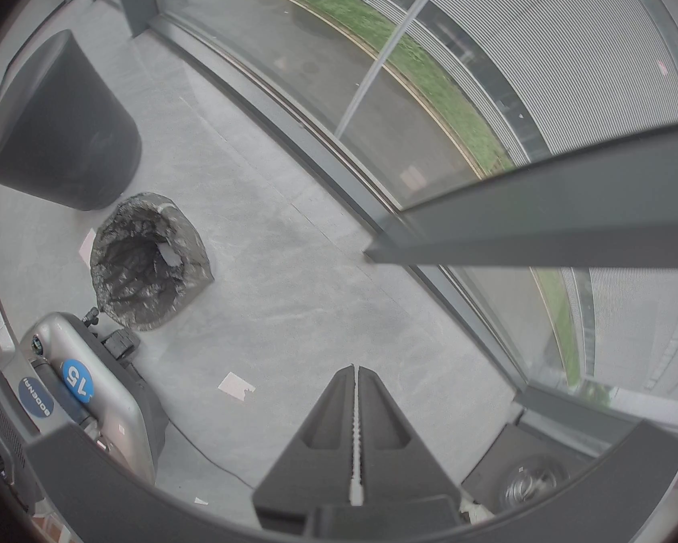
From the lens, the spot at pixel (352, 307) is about 65.9 cm away.
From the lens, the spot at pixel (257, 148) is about 54.2 cm away.
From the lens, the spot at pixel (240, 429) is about 56.1 cm away.
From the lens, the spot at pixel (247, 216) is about 55.4 cm away.
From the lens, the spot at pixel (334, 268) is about 63.5 cm away.
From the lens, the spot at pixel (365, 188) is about 59.8 cm away.
